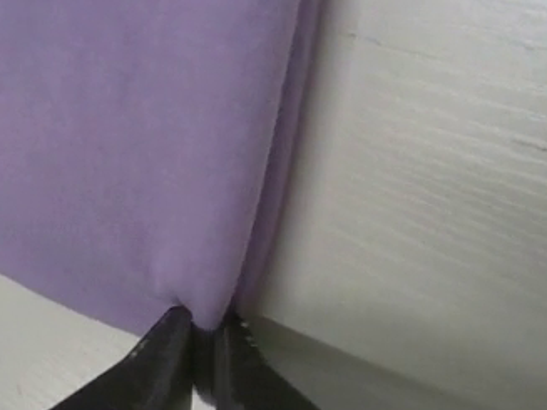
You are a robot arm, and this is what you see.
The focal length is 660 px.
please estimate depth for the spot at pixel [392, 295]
approx. 5 in
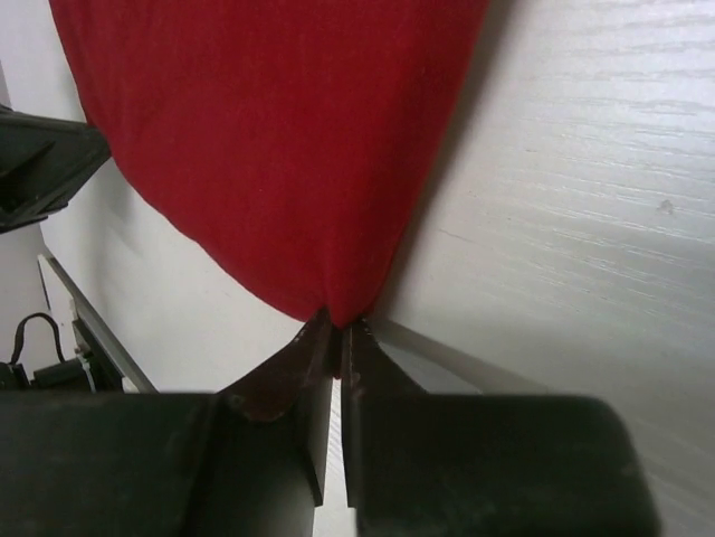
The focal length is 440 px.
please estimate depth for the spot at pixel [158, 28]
approx. 7 in
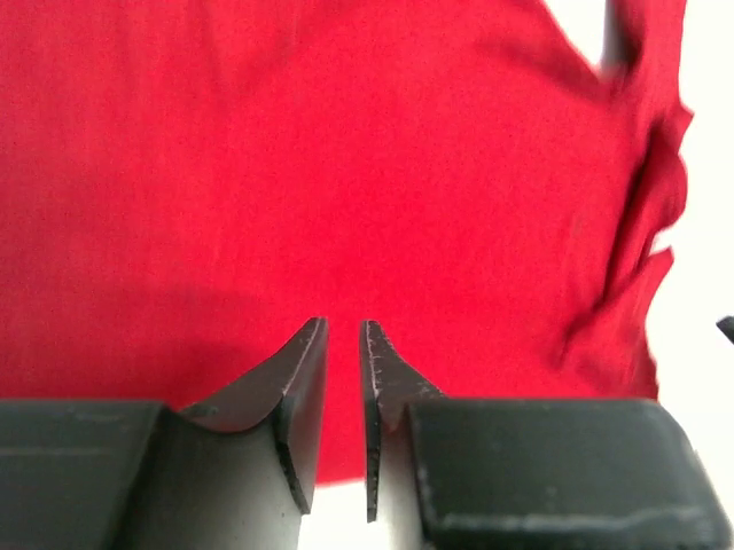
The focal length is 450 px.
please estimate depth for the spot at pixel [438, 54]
approx. 11 in
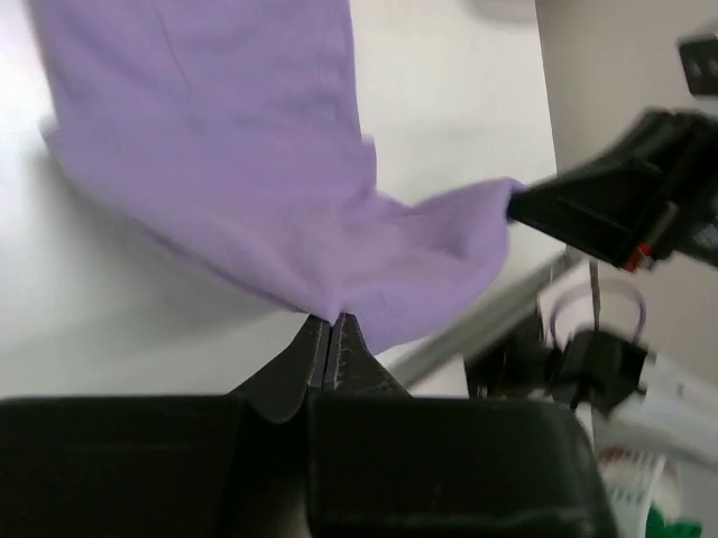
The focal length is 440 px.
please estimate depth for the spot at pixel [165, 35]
approx. 11 in
